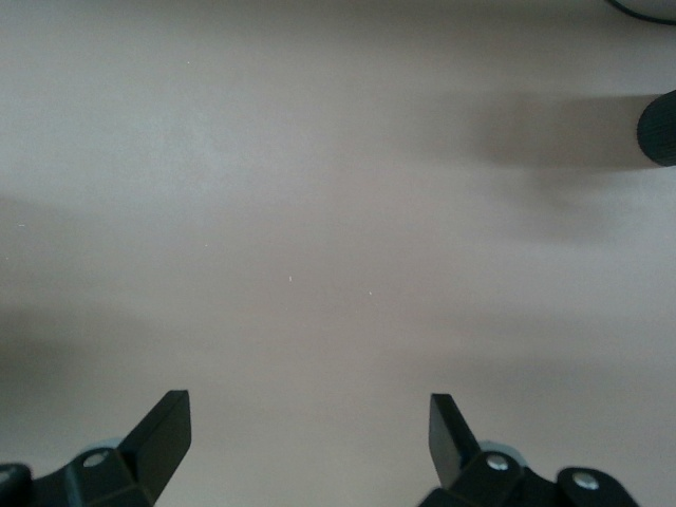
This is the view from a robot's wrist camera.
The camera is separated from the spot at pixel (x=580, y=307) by 0.573 meters.
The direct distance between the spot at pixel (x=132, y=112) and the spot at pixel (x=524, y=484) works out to 0.641 meters.
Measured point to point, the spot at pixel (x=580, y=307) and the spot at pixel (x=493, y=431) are 0.218 meters apart.
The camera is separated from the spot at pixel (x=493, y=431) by 0.595 meters.
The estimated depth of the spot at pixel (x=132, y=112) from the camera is 0.577 meters.
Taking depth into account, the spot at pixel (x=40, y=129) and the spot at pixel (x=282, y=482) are 0.633 meters apart.
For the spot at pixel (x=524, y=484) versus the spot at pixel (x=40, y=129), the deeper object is the spot at pixel (x=40, y=129).
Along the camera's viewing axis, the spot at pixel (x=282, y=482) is 0.620 meters out.
